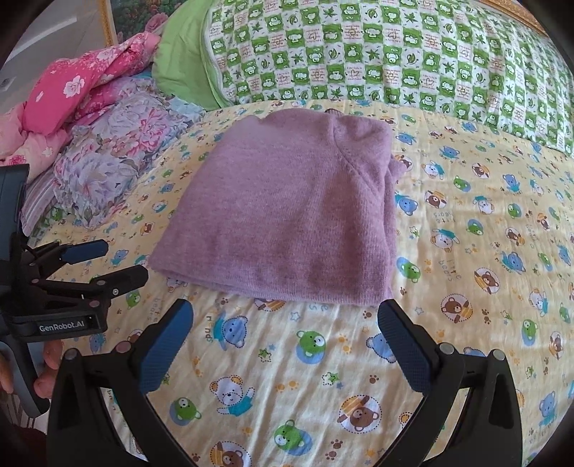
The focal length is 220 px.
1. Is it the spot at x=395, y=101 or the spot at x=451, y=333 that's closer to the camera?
the spot at x=451, y=333
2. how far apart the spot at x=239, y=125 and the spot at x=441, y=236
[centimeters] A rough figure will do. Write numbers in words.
thirty-two centimetres
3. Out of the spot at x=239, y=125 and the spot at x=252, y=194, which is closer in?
the spot at x=252, y=194
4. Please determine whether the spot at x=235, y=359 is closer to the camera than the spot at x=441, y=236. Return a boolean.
true
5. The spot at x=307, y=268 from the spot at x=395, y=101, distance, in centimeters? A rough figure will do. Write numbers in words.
forty-two centimetres
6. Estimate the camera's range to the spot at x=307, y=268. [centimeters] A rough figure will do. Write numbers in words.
fifteen centimetres
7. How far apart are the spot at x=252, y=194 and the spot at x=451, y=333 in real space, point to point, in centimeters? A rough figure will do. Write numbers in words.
twenty-one centimetres
